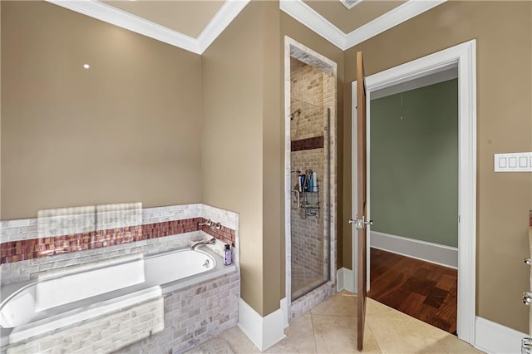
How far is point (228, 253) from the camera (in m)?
2.031
